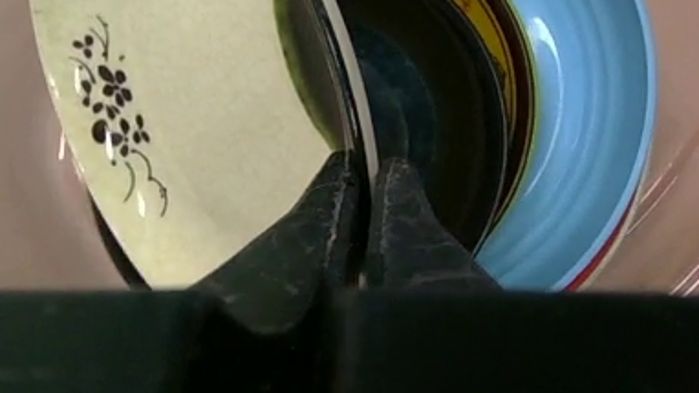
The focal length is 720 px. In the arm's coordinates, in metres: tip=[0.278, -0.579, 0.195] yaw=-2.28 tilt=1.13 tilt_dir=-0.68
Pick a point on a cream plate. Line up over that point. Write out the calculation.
Cream plate: pixel (169, 22)
Going straight down, the gripper lands at: (375, 173)
Gap right in the image ≈ -0.056 m
Gap up in the image ≈ 0.042 m
Image right, in the arm's axes = (cos(yaw), sin(yaw)) = (cos(-2.28), sin(-2.28)) = (-0.651, -0.759)
Image up, in the arm's axes = (-sin(yaw), cos(yaw)) = (0.759, -0.651)
Move = gap right * image right + gap up * image up = -0.056 * (-0.651, -0.759) + 0.042 * (0.759, -0.651) = (0.068, 0.015) m
Goal = tip + move = (0.278, -0.579) + (0.068, 0.015) = (0.346, -0.564) m
Distance to move = sqrt(0.068^2 + 0.015^2) = 0.070 m
Lined up to begin with (within 0.02 m)? 0.070 >= 0.02, so no
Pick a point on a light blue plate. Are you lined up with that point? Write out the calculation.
Light blue plate: pixel (590, 39)
Going straight down, the gripper lands at: (375, 173)
Gap right in the image ≈ 0.066 m
Gap up in the image ≈ 0.062 m
Image right, in the arm's axes = (cos(yaw), sin(yaw)) = (cos(-2.28), sin(-2.28)) = (-0.651, -0.759)
Image up, in the arm's axes = (-sin(yaw), cos(yaw)) = (0.759, -0.651)
Move = gap right * image right + gap up * image up = 0.066 * (-0.651, -0.759) + 0.062 * (0.759, -0.651) = (0.004, -0.090) m
Goal = tip + move = (0.278, -0.579) + (0.004, -0.090) = (0.282, -0.669) m
Distance to move = sqrt(0.004^2 + (-0.090)^2) = 0.090 m
Lined up (within 0.02 m)? 0.090 >= 0.02, so no
